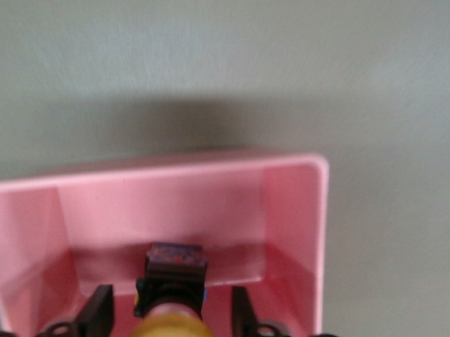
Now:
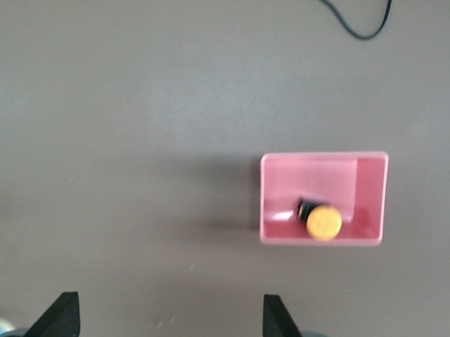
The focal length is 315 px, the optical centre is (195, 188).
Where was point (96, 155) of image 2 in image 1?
out of view
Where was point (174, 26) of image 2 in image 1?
out of view
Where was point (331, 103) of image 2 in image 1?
[193, 30]
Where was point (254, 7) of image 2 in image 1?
out of view
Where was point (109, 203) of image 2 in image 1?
out of view
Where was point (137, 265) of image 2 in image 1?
out of view
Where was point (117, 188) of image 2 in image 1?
out of view
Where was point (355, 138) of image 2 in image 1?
[257, 113]
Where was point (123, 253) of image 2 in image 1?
out of view
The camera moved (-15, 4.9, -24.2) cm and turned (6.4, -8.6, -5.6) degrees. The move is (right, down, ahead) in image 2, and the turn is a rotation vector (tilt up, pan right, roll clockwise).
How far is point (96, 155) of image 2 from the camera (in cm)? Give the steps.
Match in image 1: out of view, so can't triangulate
Depth ≈ 46.9 cm
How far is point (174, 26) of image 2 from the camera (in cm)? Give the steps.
Match in image 1: out of view, so can't triangulate
Depth ≈ 42.6 cm
